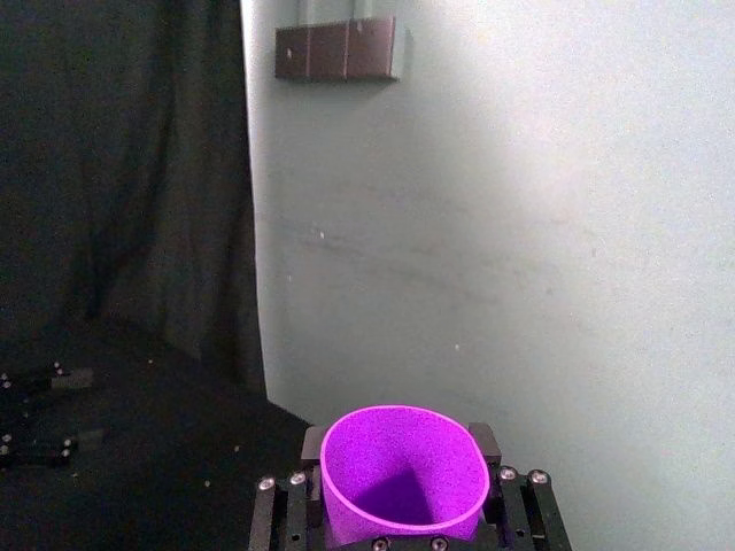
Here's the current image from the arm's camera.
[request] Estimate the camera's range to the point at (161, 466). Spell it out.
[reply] fifty centimetres
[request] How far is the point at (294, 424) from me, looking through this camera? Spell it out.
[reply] sixty centimetres
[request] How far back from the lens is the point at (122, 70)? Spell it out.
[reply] seventy-nine centimetres
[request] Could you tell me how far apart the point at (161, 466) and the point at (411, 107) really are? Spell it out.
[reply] sixty-four centimetres
